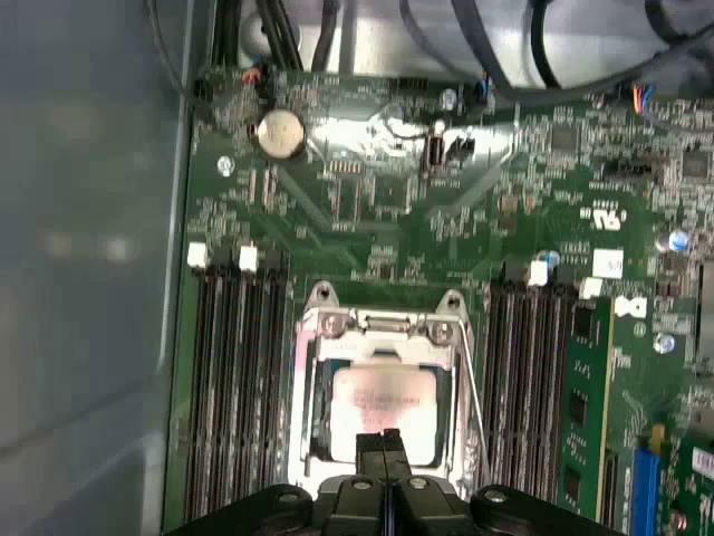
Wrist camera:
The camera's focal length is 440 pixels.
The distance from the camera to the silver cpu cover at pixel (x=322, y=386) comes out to 0.182m.
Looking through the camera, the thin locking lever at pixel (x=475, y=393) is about 0.186m away.
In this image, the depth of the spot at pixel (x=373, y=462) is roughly 0.132m.
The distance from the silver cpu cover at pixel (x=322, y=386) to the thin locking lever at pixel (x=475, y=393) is 0.064m.
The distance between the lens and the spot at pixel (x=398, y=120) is 0.191m.
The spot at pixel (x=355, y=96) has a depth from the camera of 0.192m.
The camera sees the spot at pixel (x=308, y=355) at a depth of 0.185m.
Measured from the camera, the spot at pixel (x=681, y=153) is 0.191m away.
